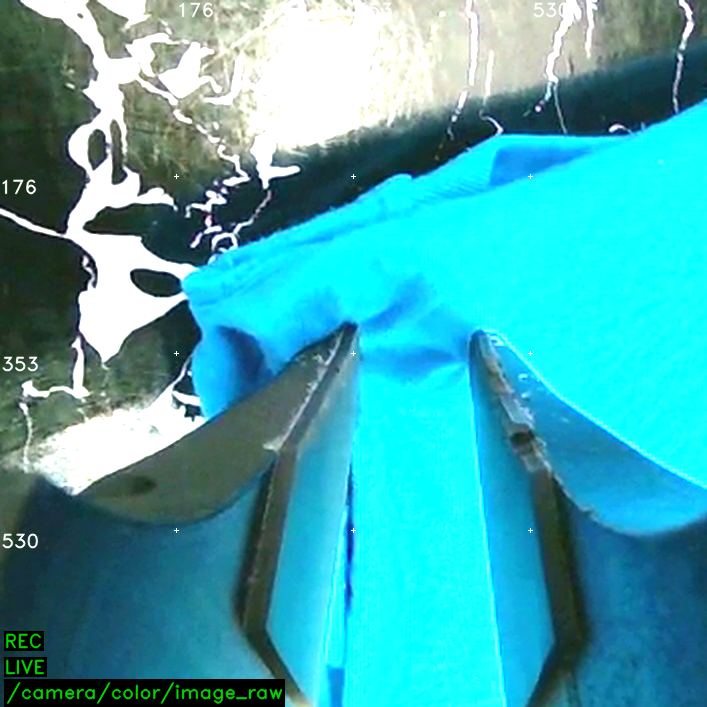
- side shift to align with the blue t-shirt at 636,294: Right by 5.2 centimeters.
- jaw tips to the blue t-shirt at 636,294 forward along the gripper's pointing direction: 2.6 centimeters.
